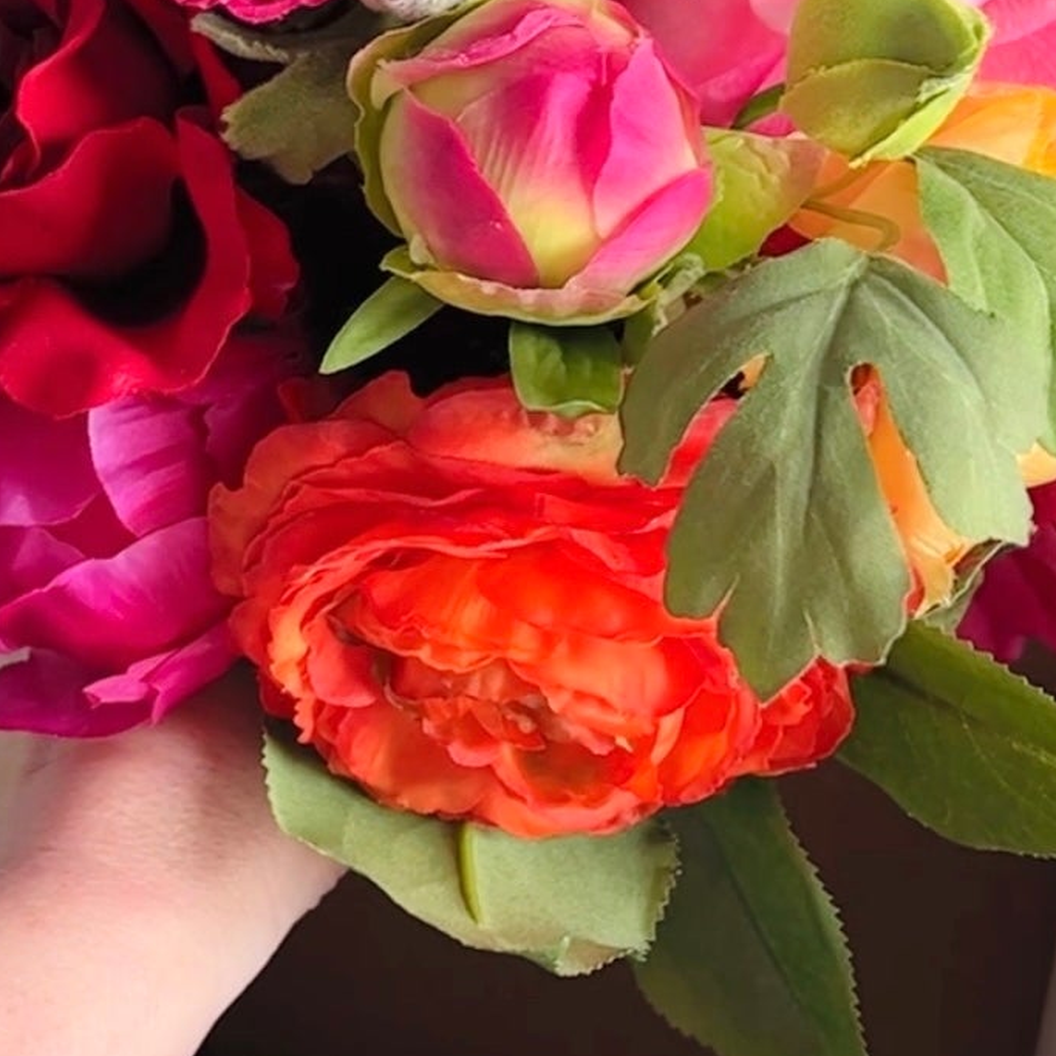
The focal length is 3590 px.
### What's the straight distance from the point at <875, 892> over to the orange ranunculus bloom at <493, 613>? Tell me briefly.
They're about 9.3 in apart.

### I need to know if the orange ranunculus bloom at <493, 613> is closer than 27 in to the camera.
Yes

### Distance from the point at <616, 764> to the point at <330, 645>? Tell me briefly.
It's about 1.8 in.

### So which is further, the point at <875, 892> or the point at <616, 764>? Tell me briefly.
That would be the point at <875, 892>.

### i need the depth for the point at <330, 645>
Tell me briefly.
Its depth is about 21.1 in.

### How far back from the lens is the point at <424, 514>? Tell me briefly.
About 20.6 in.

